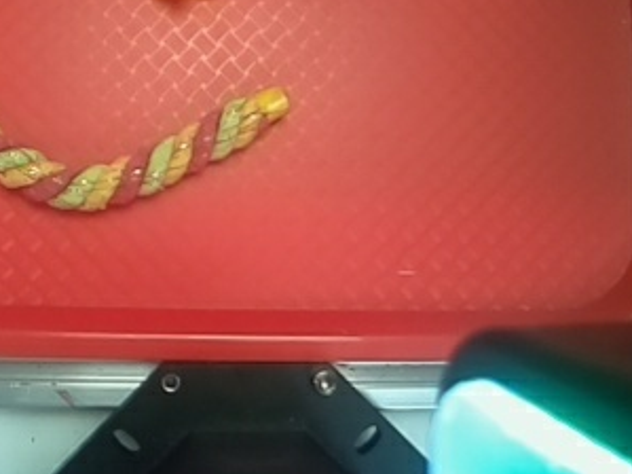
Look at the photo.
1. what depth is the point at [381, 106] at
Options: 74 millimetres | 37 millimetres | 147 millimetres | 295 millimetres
295 millimetres
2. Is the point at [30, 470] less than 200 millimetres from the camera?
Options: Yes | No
No
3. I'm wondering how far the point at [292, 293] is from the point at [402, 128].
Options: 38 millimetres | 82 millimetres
82 millimetres
